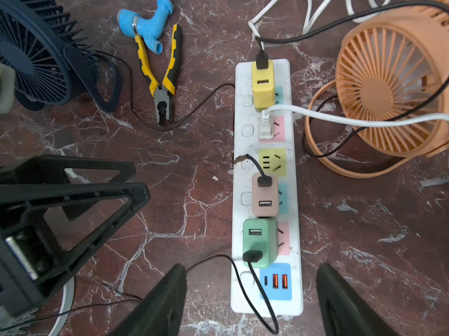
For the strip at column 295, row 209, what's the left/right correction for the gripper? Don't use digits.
five centimetres to the right
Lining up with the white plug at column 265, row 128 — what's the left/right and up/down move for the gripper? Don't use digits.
two centimetres to the right and two centimetres up
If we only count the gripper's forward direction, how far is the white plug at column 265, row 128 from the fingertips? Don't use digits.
sixteen centimetres
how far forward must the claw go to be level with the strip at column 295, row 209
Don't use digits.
twelve centimetres
